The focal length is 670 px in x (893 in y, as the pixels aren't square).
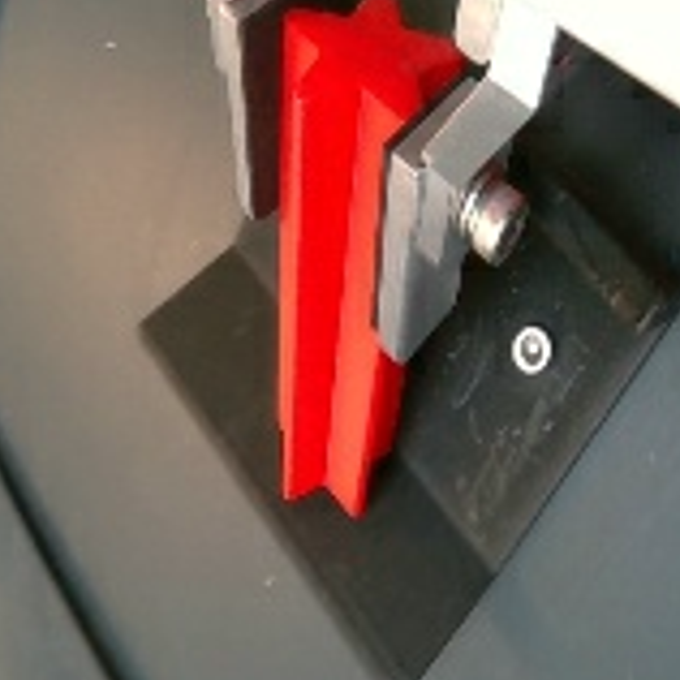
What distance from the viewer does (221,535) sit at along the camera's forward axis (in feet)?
0.82

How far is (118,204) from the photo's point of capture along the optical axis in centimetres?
27.1

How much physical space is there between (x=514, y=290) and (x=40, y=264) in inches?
8.40

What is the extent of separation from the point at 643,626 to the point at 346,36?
5.45 inches

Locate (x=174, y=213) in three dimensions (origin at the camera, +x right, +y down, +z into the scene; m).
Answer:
(-0.064, -0.036, 0.256)

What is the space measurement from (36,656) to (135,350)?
108 mm

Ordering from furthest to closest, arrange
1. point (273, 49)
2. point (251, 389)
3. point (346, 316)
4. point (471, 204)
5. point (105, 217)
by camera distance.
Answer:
point (105, 217), point (251, 389), point (346, 316), point (273, 49), point (471, 204)

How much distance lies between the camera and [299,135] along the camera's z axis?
129 mm

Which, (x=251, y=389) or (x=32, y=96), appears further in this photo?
(x=32, y=96)

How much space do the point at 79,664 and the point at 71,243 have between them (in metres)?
0.14

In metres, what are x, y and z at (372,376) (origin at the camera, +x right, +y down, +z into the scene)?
(0.008, 0.007, 0.160)

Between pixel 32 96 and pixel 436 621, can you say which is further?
pixel 32 96

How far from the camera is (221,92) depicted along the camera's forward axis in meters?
0.24

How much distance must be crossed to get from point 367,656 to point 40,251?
20.6 centimetres

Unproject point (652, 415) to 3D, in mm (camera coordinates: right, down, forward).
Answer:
(81, 15, 177)

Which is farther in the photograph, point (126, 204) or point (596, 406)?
point (126, 204)

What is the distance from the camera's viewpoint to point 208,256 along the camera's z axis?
249 mm

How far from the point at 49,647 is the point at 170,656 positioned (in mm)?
56

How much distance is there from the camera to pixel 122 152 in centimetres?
26.8

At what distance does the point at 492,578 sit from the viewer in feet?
0.64

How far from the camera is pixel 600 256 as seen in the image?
4.73 inches

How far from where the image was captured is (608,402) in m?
0.18

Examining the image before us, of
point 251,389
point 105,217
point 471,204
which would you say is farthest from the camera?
point 105,217
